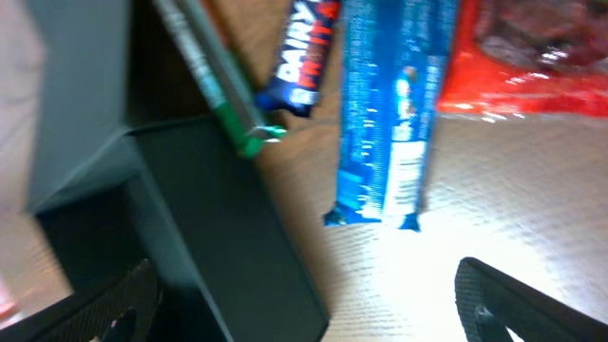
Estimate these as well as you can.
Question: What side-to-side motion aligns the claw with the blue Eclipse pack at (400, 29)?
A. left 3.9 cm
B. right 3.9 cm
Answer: B

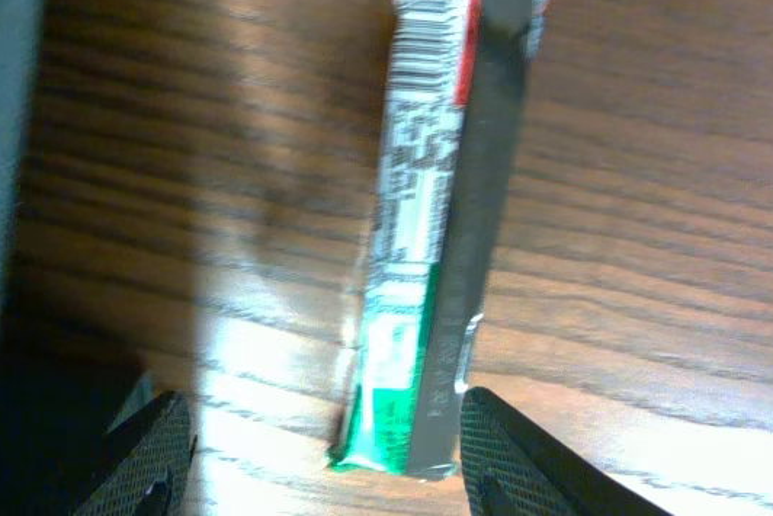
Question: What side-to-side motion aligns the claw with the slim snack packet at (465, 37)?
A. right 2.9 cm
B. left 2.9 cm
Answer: A

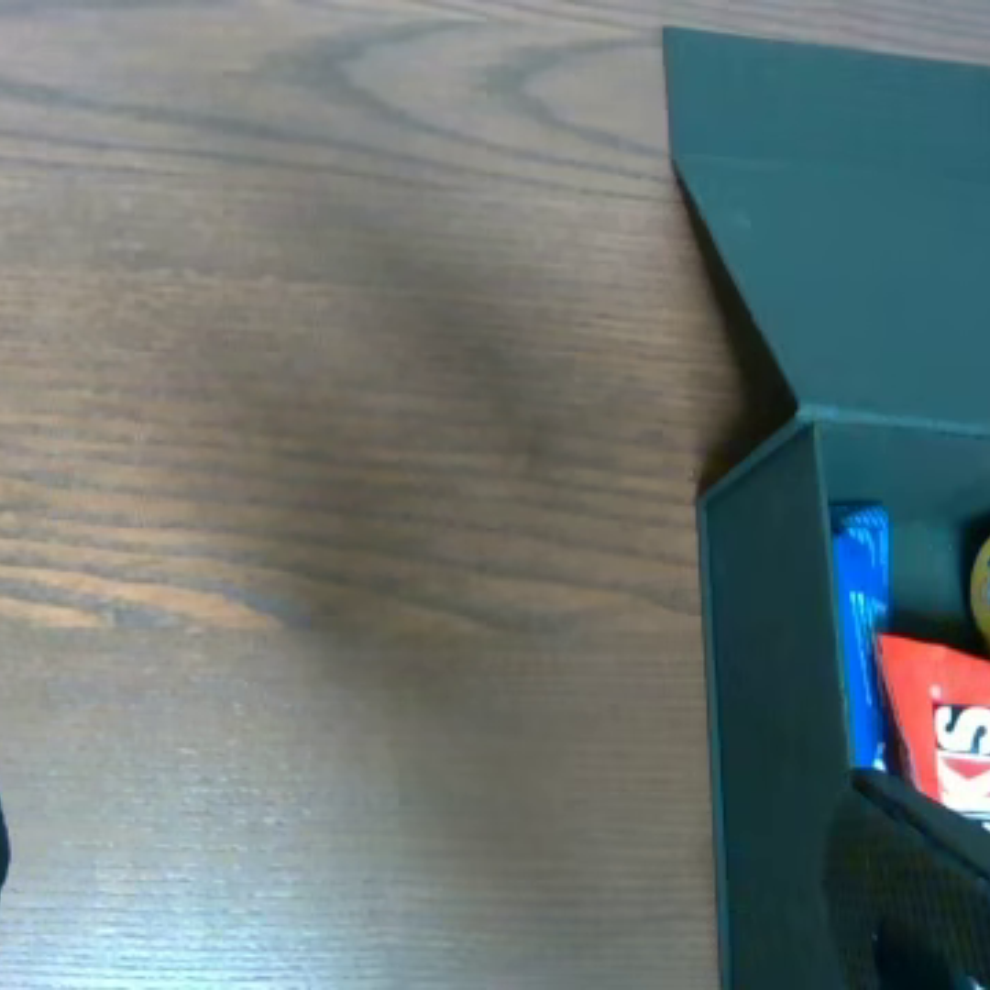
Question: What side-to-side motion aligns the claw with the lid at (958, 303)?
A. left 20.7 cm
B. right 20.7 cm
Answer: B

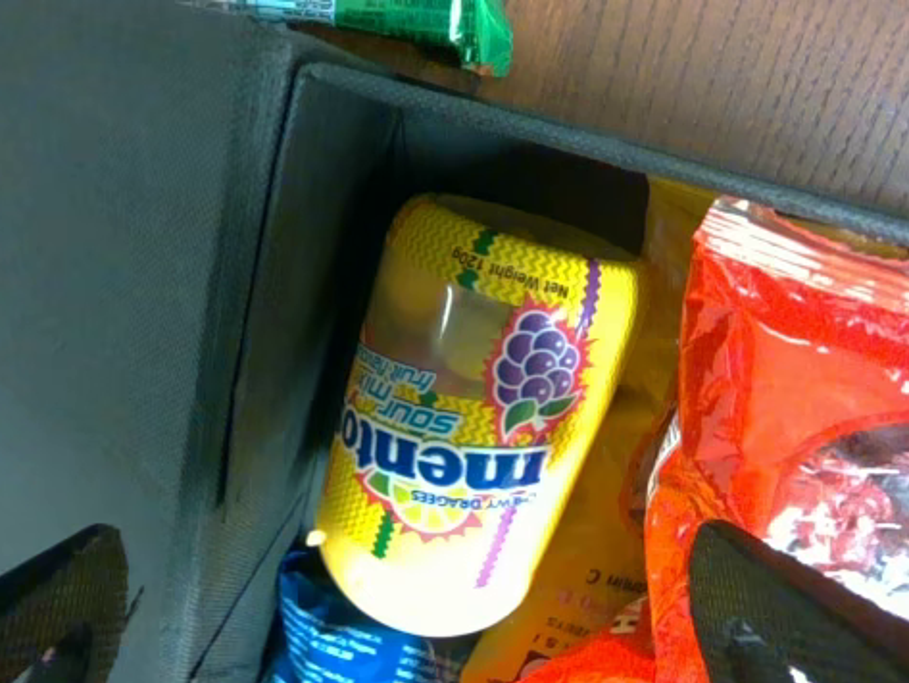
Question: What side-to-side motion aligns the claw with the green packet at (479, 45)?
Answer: right 1.7 cm

